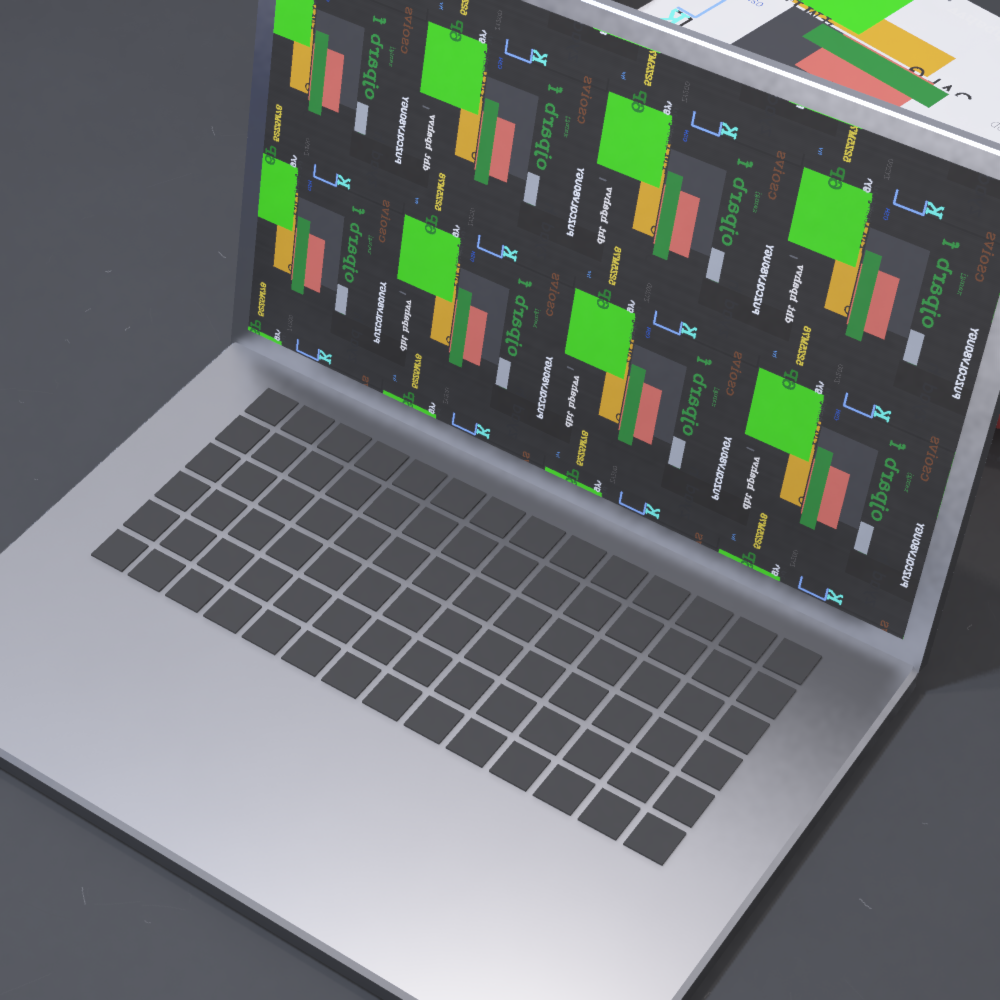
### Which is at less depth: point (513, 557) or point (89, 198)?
point (513, 557)

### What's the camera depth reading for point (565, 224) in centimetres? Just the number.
87.7

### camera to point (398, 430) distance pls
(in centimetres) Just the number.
96.0

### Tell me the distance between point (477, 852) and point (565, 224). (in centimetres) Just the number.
23.5

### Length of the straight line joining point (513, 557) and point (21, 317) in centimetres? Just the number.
26.9

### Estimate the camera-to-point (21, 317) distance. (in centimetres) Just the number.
103.3

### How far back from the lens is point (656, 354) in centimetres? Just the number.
87.6

